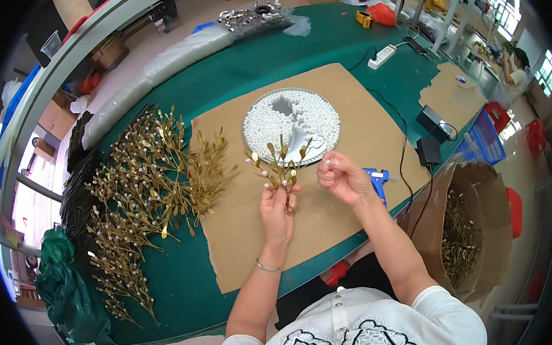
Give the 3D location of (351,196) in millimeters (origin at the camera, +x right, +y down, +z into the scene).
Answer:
(138, 43, 335)

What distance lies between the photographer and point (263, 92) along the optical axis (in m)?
0.575

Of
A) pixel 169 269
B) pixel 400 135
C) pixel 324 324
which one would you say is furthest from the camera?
pixel 400 135

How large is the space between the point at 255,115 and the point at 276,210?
11.56 inches

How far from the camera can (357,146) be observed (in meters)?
0.462

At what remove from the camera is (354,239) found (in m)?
0.403

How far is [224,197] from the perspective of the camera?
46.4 centimetres

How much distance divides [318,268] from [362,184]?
211mm

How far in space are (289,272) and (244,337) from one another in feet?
0.597

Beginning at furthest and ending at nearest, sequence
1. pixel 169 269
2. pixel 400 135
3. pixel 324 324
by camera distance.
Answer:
pixel 400 135, pixel 169 269, pixel 324 324

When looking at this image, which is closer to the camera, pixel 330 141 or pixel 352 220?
pixel 352 220

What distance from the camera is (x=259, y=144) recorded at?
49.7cm

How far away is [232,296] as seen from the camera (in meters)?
0.382

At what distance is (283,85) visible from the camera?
577mm

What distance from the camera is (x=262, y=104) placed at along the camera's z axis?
0.547m

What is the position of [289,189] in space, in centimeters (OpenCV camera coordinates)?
(2.7, 3.4, 38.7)

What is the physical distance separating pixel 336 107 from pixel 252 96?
25.9 cm

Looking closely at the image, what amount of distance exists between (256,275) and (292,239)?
113mm

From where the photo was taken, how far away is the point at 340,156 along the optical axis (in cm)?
35.1

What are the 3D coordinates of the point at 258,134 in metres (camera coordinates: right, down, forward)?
(-0.046, -0.102, 0.508)

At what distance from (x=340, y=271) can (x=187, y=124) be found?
776mm

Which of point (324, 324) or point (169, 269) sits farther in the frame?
point (169, 269)

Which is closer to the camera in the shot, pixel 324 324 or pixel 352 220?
pixel 324 324
